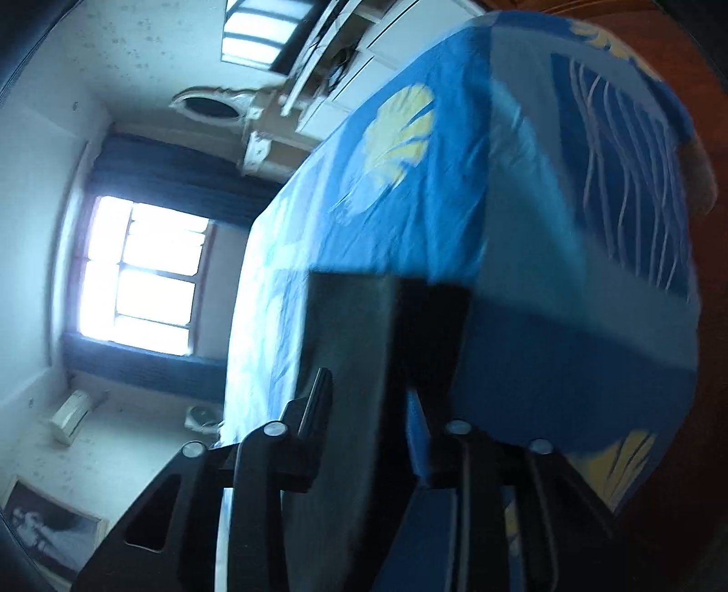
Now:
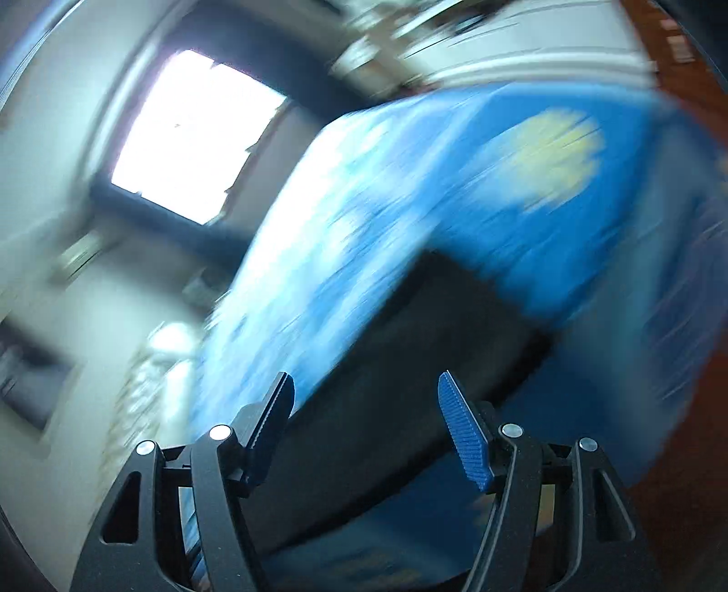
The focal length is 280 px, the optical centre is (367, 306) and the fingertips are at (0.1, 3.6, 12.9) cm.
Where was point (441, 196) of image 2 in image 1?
[327, 230]
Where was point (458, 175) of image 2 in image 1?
[336, 201]
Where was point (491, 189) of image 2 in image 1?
[358, 196]
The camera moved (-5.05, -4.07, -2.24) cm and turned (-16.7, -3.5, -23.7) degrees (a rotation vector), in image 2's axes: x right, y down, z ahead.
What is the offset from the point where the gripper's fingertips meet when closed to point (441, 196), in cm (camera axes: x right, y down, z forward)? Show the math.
Match in image 1: (327, 230)
Lens distortion: too large to triangulate
Depth ≈ 25.9 cm
Right of the camera ≈ 7.4 cm
Down from the camera ≈ -11.1 cm
Offset = (right, down, depth) − fingertips = (7.4, -11.1, 25.9) − (0.1, 3.6, 12.9) = (7.3, -14.7, 13.0) cm
If I closed now, would that point be between the fingertips? no
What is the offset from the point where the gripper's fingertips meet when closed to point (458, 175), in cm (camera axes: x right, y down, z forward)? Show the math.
Match in image 1: (336, 201)
Lens distortion: too large to triangulate
Depth ≈ 24.7 cm
Right of the camera ≈ 9.2 cm
Down from the camera ≈ -13.1 cm
Offset = (right, down, depth) − fingertips = (9.2, -13.1, 24.7) − (0.1, 3.6, 12.9) = (9.1, -16.7, 11.8) cm
If I closed now, would that point be between the fingertips? no
